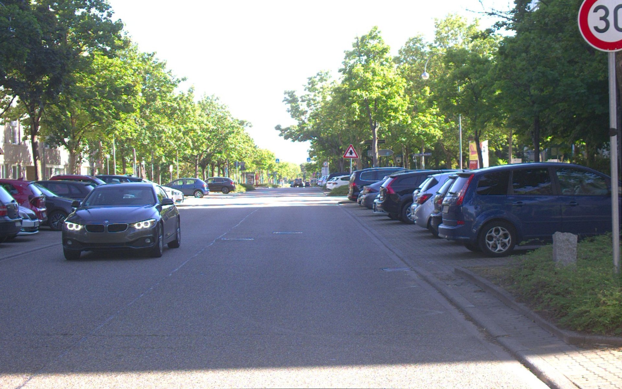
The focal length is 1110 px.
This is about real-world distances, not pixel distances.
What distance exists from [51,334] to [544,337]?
4.72m

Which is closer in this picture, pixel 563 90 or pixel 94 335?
pixel 94 335

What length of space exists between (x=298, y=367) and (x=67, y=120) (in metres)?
42.4

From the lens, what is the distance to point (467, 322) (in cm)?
1155

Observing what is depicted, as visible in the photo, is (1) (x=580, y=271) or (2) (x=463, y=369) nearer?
(2) (x=463, y=369)

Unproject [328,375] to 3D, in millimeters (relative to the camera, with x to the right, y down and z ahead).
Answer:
(155, 1417, 8544)

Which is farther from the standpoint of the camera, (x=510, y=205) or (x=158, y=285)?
(x=510, y=205)

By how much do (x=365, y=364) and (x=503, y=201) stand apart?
409 inches

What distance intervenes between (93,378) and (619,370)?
13.1 ft

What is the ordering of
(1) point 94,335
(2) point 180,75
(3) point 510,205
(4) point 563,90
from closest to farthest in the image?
(1) point 94,335
(3) point 510,205
(4) point 563,90
(2) point 180,75

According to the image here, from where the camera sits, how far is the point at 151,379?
8338mm

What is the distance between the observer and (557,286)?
11.8 meters

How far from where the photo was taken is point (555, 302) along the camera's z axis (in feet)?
35.0

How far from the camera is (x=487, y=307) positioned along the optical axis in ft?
40.8

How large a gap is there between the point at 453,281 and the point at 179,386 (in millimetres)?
8112

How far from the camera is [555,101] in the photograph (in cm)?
4032

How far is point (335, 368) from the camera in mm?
8778

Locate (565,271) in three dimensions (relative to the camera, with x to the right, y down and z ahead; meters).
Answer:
(2.74, 0.86, 11.87)

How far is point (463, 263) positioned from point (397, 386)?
10.4 meters

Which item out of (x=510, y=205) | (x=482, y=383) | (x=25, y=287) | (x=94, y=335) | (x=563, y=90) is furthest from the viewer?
(x=563, y=90)

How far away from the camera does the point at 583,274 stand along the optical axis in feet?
38.4

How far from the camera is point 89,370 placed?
28.8 ft

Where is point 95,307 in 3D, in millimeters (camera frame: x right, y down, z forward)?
(-2452, 1331, 12766)
